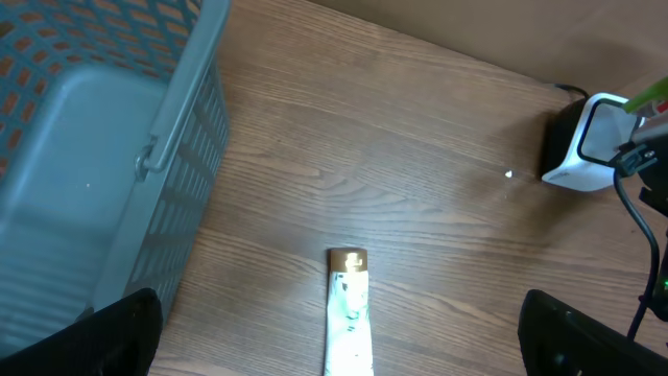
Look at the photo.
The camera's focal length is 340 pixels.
Question: Give the straight-line distance between the gold cap and the tool tip.
A) 33.9 centimeters B) 74.2 centimeters C) 15.5 centimeters D) 7.1 centimeters
Answer: A

